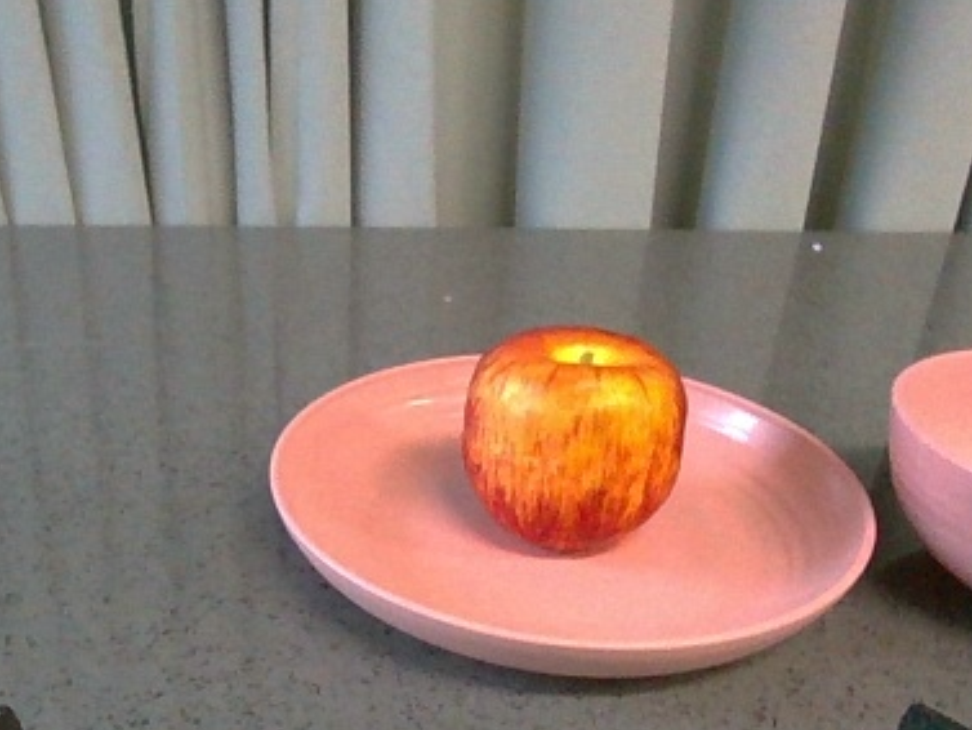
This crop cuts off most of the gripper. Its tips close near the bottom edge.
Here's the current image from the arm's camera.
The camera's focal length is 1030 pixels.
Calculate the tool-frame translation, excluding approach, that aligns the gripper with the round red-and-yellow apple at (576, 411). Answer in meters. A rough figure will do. 0.06 to the right; 0.05 down
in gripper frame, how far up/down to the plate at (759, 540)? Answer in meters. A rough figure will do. 0.11 down
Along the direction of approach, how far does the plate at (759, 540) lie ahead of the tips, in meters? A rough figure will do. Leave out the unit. 0.20
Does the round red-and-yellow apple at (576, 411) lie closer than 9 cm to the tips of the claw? No
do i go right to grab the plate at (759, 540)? Yes
